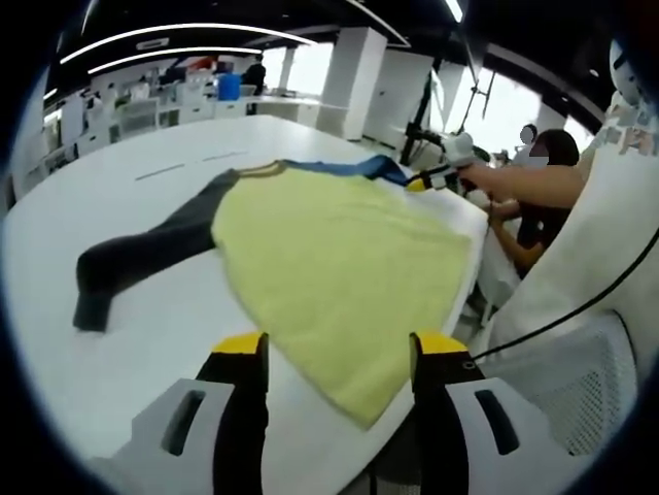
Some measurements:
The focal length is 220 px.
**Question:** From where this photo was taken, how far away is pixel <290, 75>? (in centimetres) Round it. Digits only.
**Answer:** 429

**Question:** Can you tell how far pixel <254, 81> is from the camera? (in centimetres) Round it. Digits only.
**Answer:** 308

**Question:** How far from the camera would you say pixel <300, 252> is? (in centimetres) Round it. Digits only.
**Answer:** 25

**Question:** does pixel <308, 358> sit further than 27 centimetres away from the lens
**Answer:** no

